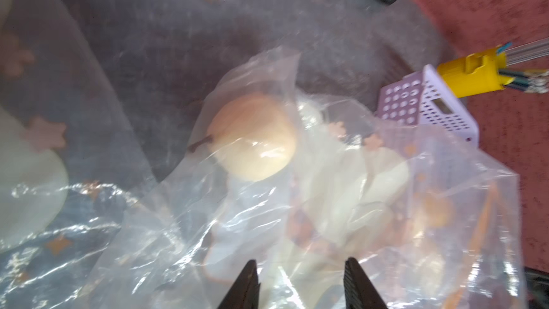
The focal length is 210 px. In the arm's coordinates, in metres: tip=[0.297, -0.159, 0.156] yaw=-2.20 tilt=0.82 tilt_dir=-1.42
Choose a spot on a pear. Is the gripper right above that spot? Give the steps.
Pear: at (253, 138)
Where the gripper would land: (212, 211)
Gap right in the image ≈ 0.010 m
Gap up in the image ≈ 0.061 m
Image right, in the arm's axes = (cos(yaw), sin(yaw)) = (cos(-2.20), sin(-2.20)) = (-0.589, -0.808)
Image up, in the arm's axes = (-sin(yaw), cos(yaw)) = (0.808, -0.589)
Move = gap right * image right + gap up * image up = 0.010 * (-0.589, -0.808) + 0.061 * (0.808, -0.589) = (0.043, -0.044) m
Goal = tip + move = (0.297, -0.159) + (0.043, -0.044) = (0.340, -0.203) m
Distance to move = sqrt(0.043^2 + (-0.044)^2) = 0.062 m
Lined up (within 0.02 m)? 0.062 >= 0.02, so no
